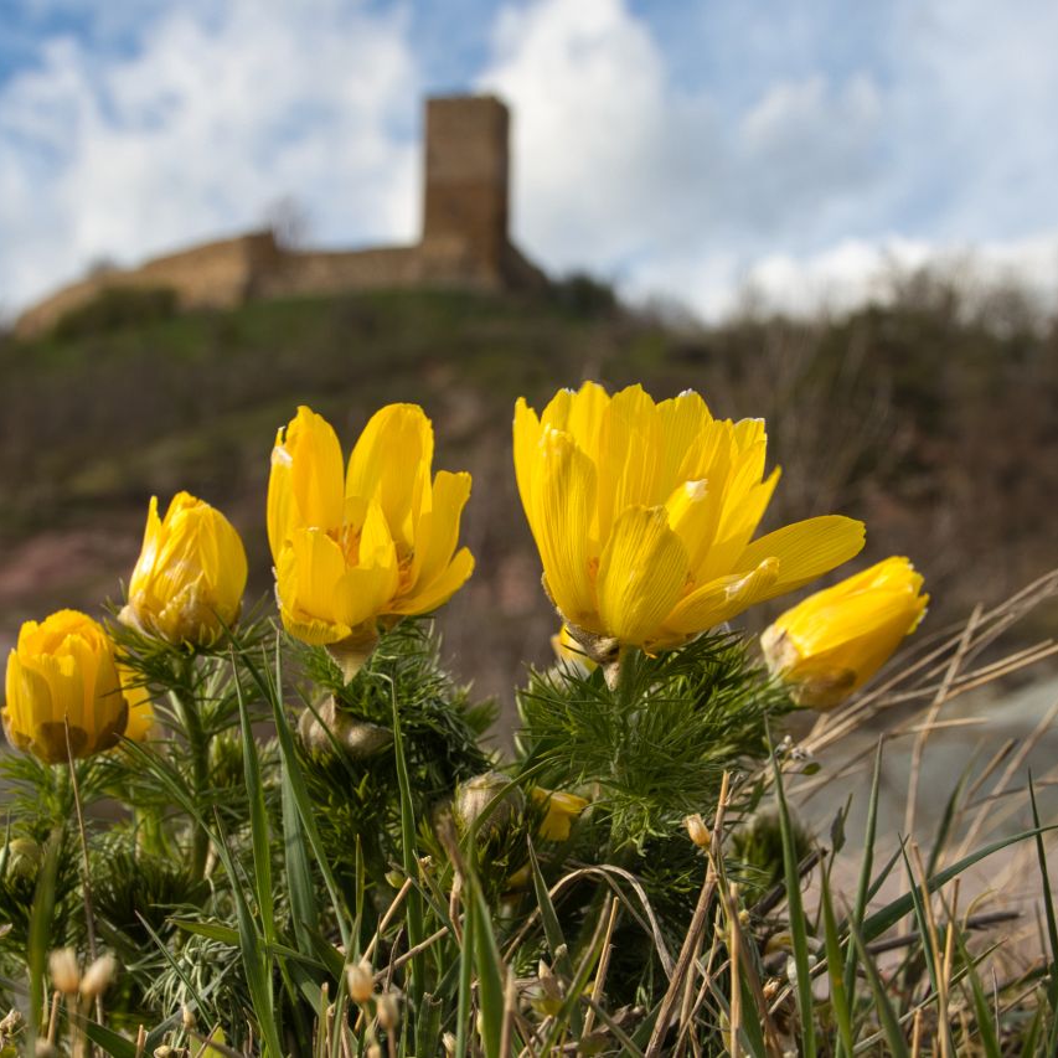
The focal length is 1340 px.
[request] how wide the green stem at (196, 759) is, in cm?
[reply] Best guess: 0.4 centimetres.
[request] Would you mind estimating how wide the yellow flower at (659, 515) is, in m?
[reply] The yellow flower at (659, 515): about 0.060 metres.
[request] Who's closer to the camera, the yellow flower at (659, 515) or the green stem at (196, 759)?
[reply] The yellow flower is closer to the camera.
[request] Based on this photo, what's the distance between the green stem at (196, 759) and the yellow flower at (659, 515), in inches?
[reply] It's about 4.3 inches.
